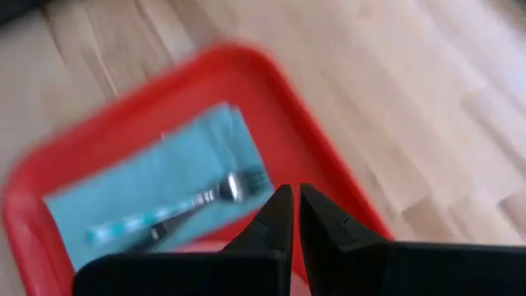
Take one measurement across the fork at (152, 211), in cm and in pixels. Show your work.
Real size ≈ 21.4 cm
Opposite edges: (87, 231), (268, 177)
Size in the image = √((268 - 87)² + (231 - 177)²) = 189 px
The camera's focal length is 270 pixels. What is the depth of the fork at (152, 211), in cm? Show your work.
Distance from the camera = focal length · real size / size in the image = 270 · 21.4 / 189 = 30.6 cm
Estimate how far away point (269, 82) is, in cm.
31.7
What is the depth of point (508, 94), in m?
0.304
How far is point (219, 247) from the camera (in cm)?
28.1
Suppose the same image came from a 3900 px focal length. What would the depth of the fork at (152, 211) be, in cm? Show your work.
Distance from the camera = focal length · real size / size in the image = 3900 · 21.4 / 189 = 441.6 cm
